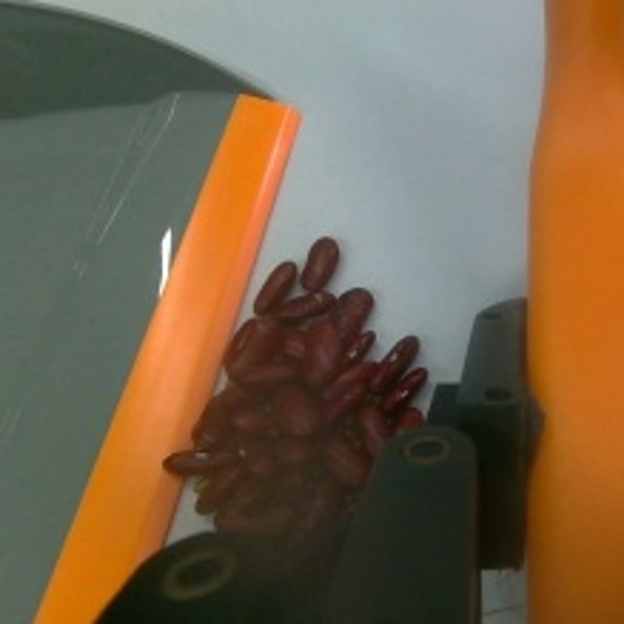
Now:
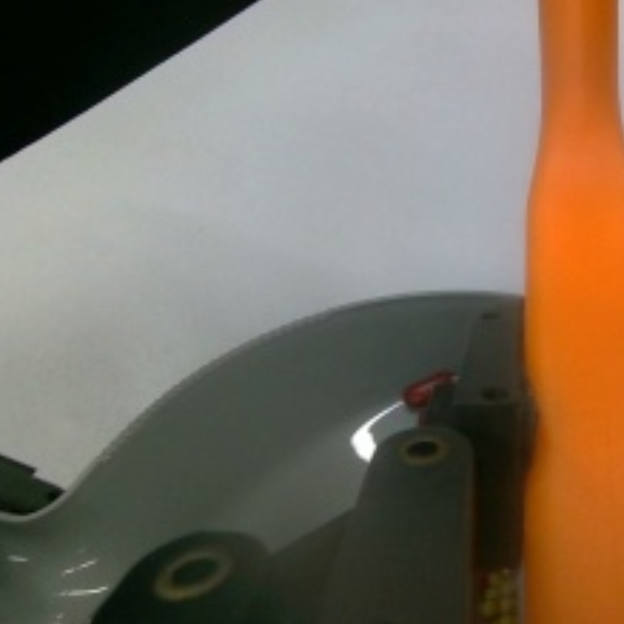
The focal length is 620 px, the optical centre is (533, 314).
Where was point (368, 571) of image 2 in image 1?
on the gripper
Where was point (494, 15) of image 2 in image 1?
out of view
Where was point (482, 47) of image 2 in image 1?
out of view
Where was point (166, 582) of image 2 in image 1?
on the gripper
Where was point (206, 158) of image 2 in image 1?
out of view
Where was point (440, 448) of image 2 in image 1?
on the gripper
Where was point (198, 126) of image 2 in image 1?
out of view
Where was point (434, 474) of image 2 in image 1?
on the gripper
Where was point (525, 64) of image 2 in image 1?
out of view
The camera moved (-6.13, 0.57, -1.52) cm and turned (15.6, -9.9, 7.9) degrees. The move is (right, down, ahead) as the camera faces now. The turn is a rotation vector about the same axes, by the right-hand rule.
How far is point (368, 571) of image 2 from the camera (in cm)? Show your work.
Match in image 1: it moves with the camera, so can't triangulate
Depth ≈ 5.4 cm
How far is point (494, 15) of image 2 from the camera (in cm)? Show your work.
Match in image 1: out of view, so can't triangulate
Depth ≈ 35.5 cm
